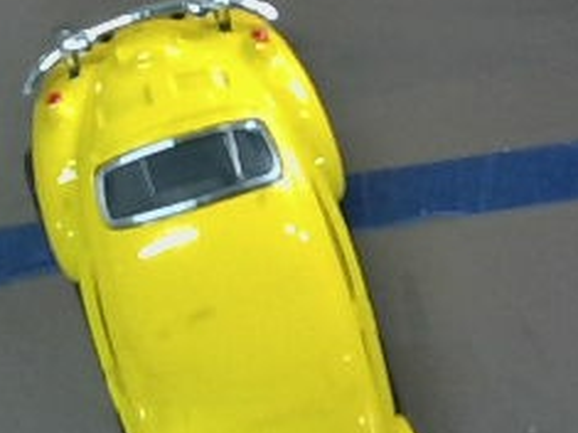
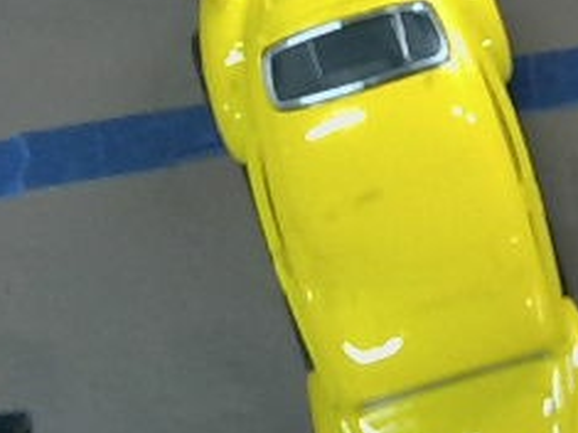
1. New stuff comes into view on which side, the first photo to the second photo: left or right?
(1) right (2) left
2
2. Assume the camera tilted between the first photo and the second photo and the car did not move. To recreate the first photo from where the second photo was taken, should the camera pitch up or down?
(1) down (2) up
2
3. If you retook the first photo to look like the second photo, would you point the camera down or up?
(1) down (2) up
1
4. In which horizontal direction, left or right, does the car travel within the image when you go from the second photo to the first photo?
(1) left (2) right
1
